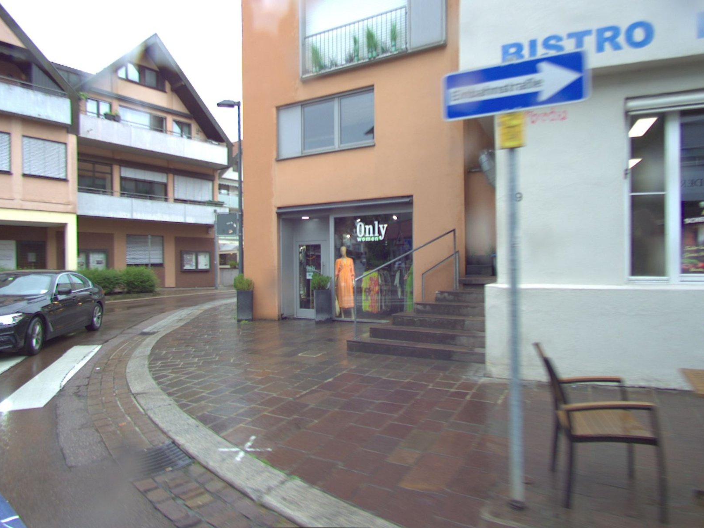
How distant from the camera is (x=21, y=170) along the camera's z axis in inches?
656

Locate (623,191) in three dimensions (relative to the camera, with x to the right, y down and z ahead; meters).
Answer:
(2.99, -0.78, 5.07)

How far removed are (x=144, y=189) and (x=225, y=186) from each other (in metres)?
13.1

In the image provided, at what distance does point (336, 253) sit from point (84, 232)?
644 inches

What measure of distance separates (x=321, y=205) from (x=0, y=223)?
48.2 feet

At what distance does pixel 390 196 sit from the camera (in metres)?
10.1

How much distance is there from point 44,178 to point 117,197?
483 cm

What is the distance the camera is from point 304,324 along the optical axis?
1181cm

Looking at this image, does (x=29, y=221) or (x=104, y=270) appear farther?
(x=104, y=270)

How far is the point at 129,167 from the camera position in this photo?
2277cm

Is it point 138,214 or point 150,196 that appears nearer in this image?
point 138,214

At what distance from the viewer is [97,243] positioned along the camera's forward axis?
21.4m

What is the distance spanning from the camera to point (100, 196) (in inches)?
928

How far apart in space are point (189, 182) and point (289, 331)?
17.3 m

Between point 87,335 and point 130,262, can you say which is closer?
point 87,335

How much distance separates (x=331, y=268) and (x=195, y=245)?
55.7 feet

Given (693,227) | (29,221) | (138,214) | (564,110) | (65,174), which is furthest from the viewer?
(138,214)

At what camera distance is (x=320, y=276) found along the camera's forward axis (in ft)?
43.1

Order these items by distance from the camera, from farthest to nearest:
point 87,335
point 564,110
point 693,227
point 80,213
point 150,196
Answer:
point 150,196, point 80,213, point 87,335, point 693,227, point 564,110

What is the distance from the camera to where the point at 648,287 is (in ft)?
16.1

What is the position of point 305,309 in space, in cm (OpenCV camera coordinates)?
(-132, 124, 1239)

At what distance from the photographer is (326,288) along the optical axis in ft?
35.0

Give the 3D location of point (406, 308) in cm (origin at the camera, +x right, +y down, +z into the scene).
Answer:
(151, 120, 1245)
